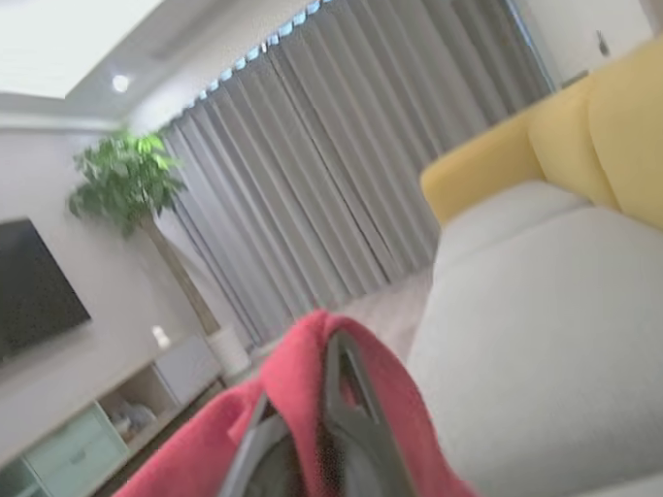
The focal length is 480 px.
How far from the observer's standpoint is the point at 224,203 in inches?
161.02

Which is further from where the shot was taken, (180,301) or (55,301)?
(180,301)

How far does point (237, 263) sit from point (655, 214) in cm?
344.9

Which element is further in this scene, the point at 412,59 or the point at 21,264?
the point at 412,59

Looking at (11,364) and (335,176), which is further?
(335,176)

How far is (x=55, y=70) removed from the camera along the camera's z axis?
10.373ft

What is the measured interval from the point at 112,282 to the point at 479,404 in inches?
121.17

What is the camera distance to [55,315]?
103.95 inches

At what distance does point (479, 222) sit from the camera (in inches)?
82.93

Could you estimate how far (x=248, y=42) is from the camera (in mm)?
3739

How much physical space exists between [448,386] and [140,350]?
2841 millimetres

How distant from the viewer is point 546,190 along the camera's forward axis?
2.012 metres

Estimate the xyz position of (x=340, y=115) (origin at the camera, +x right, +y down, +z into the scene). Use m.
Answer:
(0.062, -0.974, 3.702)

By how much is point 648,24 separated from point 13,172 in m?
3.314

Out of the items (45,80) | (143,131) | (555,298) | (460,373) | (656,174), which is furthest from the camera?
(143,131)

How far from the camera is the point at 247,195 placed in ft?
13.198

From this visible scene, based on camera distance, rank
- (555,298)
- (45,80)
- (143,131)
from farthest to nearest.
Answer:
(143,131) > (45,80) > (555,298)

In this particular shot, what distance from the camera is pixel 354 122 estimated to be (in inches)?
145.17

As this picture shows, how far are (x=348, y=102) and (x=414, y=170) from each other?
696 millimetres

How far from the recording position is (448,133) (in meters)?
3.529

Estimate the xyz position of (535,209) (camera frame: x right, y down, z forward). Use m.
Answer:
(0.743, -0.140, 1.798)

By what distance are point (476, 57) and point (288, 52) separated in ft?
4.380

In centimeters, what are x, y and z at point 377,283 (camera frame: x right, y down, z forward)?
(36.7, 28.8, 386.4)
